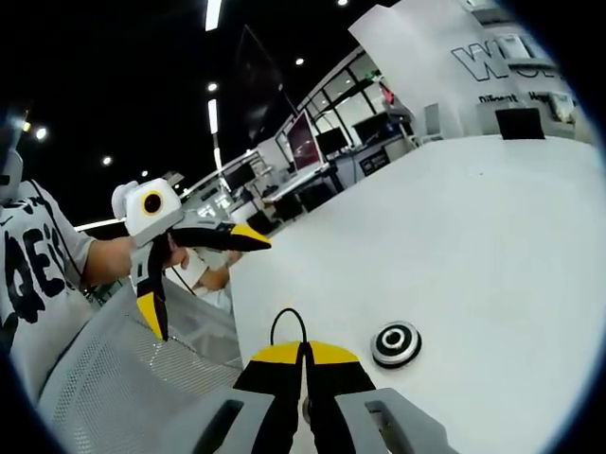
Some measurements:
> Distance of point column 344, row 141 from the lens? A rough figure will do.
roughly 247 cm
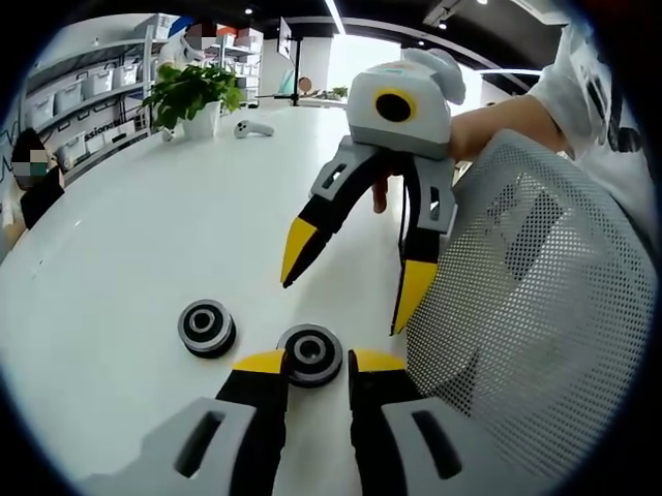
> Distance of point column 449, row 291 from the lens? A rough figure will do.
roughly 18 cm
